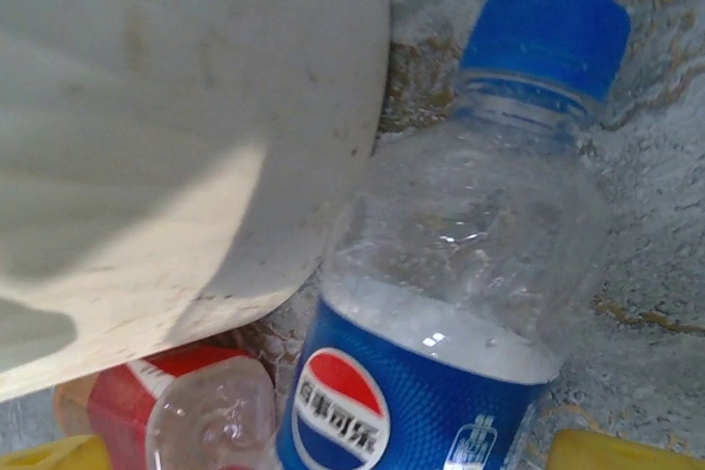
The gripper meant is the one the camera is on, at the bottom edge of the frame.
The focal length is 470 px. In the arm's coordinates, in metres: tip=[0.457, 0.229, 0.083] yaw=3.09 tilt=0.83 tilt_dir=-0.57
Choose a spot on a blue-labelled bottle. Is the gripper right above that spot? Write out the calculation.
Blue-labelled bottle: pixel (431, 410)
Where the gripper would land: (334, 453)
Offset right in the picture ≈ 0.018 m
Offset up in the picture ≈ 0.011 m
Picture right, in the arm's axes = (cos(yaw), sin(yaw)) = (cos(3.09), sin(3.09)) = (-0.999, 0.052)
Picture up, in the arm's axes = (-sin(yaw), cos(yaw)) = (-0.052, -0.999)
Move = offset right × picture right + offset up × picture up = 0.018 × (-0.999, 0.052) + 0.011 × (-0.052, -0.999) = (-0.019, -0.010) m
New position = tip + move = (0.457, 0.229) + (-0.019, -0.010) = (0.438, 0.219) m
Distance to move = √((-0.019)² + (-0.010)²) = 0.021 m
Lined up (within 0.02 m)? 0.021 ≥ 0.02, so no
